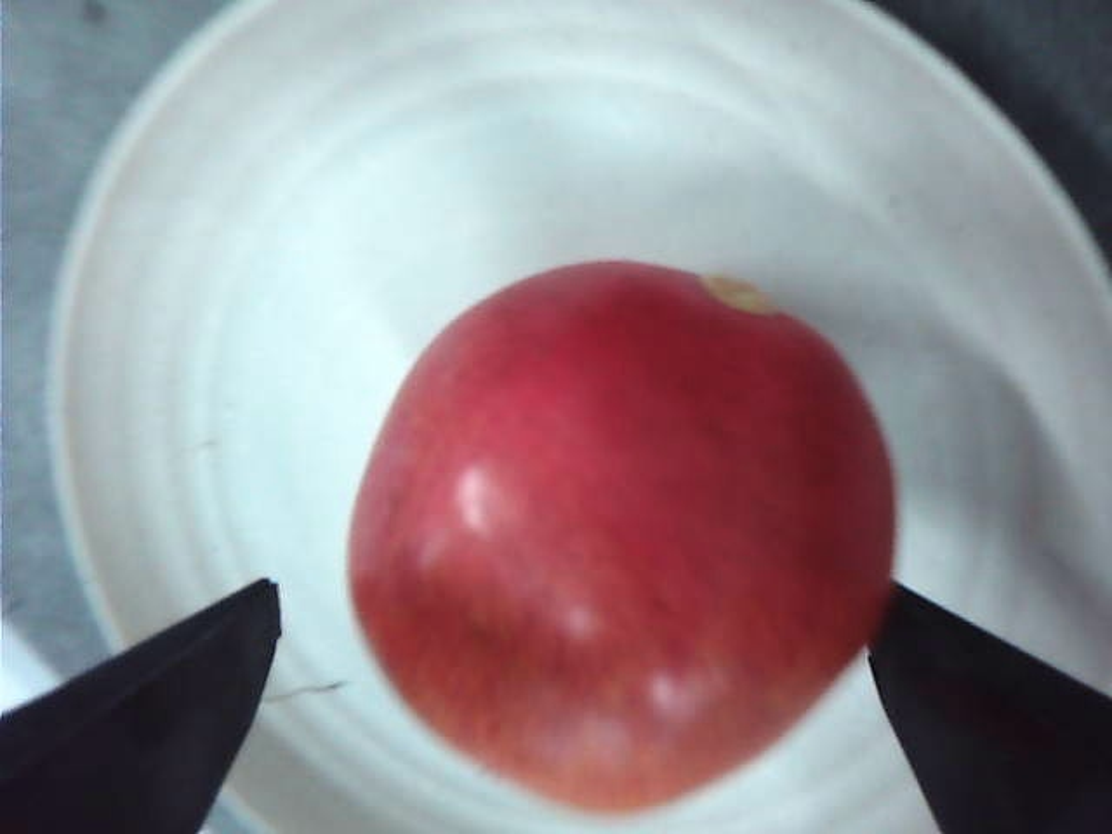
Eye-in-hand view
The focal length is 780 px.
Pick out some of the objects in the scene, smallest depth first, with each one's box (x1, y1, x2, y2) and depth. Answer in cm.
- red pomegranate: [349, 262, 895, 811]; 9.0 cm
- white bowl: [50, 0, 1112, 834]; 16.2 cm

